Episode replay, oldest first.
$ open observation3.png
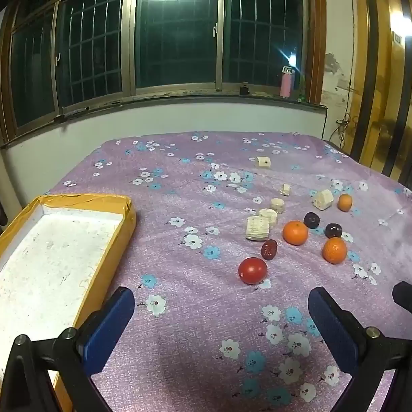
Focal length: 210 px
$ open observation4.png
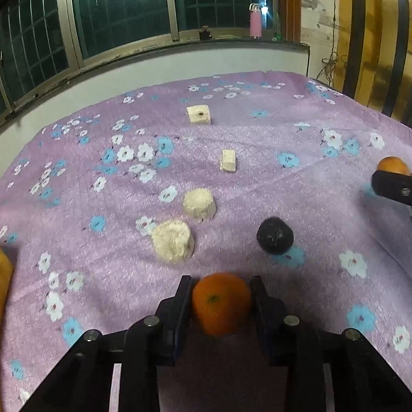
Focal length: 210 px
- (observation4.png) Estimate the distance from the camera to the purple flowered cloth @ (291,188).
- Maybe 170 mm.
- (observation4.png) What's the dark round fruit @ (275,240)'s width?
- 25 mm or so.
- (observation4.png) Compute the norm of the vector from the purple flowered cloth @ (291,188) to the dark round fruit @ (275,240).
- Somewhere around 67 mm.
